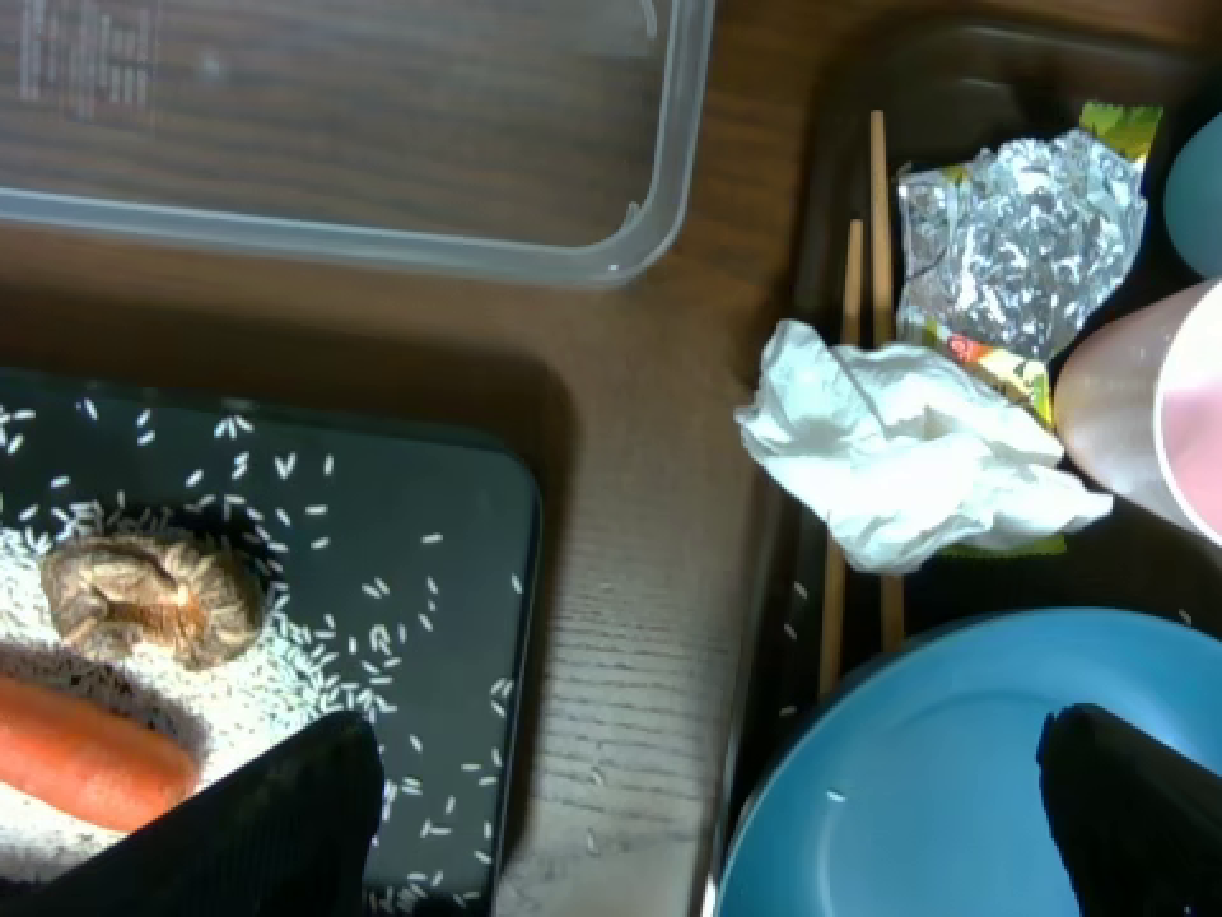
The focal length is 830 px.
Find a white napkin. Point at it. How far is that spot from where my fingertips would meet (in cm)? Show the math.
Where the fingertips would meet: pixel (705, 752), depth ≈ 9.5 cm
White napkin: pixel (902, 449), depth ≈ 24.5 cm
Ahead = object depth - fingertip depth = 24.5 - 9.5 = 15.0 cm
Right of the fingertips ≈ 5.7 cm
Down from the fingertips ≈ -3.7 cm
Straight-line distance = sqrt(ahead^2 + right^2 + down^2) = sqrt(15.0^2 + 5.7^2 + (-3.7)^2) = 16.5 cm
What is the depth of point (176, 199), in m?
0.268
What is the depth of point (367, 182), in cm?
26.9
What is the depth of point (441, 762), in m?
0.281
